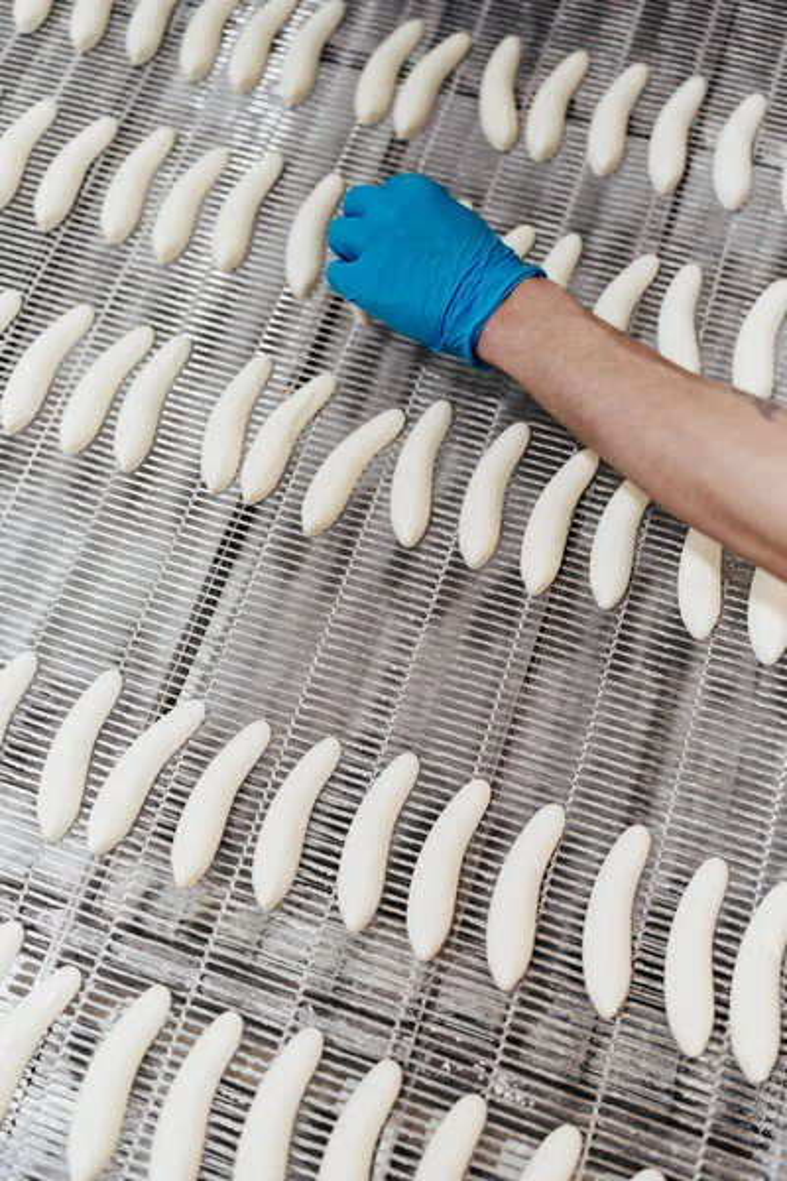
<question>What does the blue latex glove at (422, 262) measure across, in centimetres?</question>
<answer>Roughly 8.8 centimetres.</answer>
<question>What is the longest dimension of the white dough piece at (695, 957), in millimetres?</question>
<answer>Roughly 109 millimetres.</answer>
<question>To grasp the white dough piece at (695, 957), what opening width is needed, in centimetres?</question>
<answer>Roughly 2.5 centimetres.</answer>
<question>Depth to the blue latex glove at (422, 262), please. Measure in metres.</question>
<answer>Roughly 1.082 metres.</answer>
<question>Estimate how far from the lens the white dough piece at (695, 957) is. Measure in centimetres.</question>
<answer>Roughly 94.6 centimetres.</answer>
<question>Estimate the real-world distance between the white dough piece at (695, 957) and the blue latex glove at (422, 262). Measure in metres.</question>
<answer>Roughly 0.459 metres.</answer>
